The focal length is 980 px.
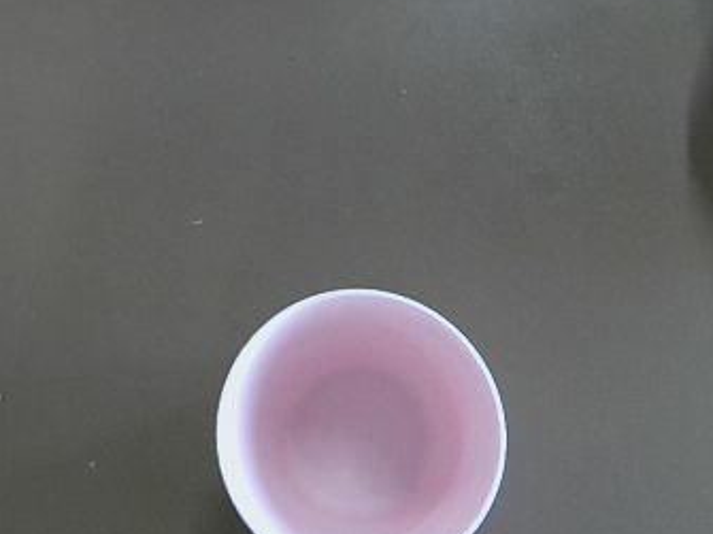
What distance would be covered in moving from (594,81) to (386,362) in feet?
0.439

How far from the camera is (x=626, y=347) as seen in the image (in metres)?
0.353

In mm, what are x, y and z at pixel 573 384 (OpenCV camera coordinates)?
(75, 41, 351)

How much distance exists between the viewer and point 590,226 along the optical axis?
361 millimetres

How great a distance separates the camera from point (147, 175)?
1.198ft

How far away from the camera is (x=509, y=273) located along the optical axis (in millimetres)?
358

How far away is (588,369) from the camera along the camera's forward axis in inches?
13.86

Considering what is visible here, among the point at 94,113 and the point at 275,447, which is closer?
the point at 275,447

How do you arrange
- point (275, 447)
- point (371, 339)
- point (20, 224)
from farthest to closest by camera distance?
point (20, 224)
point (275, 447)
point (371, 339)

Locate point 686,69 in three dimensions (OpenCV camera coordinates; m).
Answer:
(0.124, -0.075, 0.372)

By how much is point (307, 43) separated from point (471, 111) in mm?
68

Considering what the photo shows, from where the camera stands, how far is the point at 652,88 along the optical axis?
371 millimetres

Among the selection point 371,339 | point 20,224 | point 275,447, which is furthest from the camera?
point 20,224

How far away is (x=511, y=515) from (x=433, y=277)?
0.085 metres

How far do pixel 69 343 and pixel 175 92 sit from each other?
4.02 inches

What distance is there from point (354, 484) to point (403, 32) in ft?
0.553

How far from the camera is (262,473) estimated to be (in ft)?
1.005

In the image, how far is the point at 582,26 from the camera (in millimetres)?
376

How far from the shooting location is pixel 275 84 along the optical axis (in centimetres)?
37.2

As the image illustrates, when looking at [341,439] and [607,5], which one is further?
[607,5]

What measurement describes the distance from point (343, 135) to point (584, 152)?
89 mm

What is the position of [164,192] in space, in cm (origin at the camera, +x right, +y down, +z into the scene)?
(-7.2, -2.8, 36.4)

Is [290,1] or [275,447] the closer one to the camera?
[275,447]
